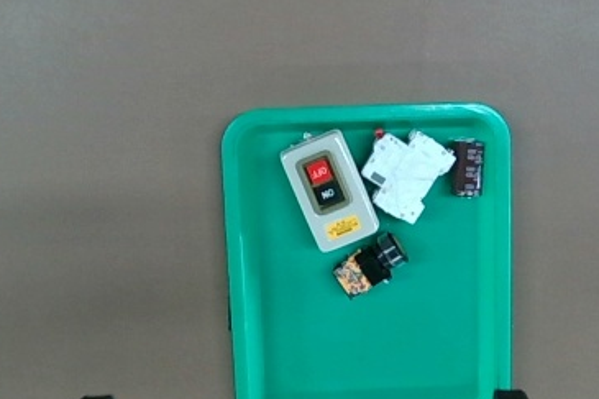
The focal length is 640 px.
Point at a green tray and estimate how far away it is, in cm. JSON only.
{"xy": [396, 366], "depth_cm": 63.3}
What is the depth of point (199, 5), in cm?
58.3
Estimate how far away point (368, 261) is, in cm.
59.1
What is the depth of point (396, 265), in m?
0.595
